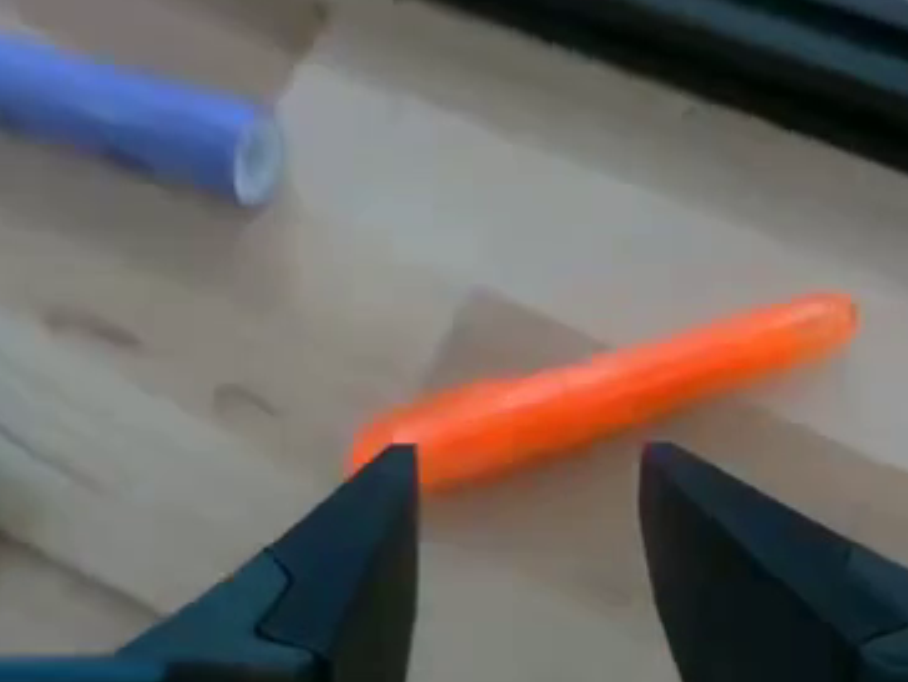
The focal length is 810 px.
- In a top-to-bottom list of what's in the photo, would the purple marker at pixel <13, 88> be placed ahead of the orange marker at pixel <610, 392>?
= yes
- If the photo were cut vertically halfway between the purple marker at pixel <13, 88> and the orange marker at pixel <610, 392>, would the purple marker at pixel <13, 88> be on the right or left piece?
= left
- If the frame were rotated by two half-turns, where would the purple marker at pixel <13, 88> sit relative to the orange marker at pixel <610, 392>, right or left?
= left
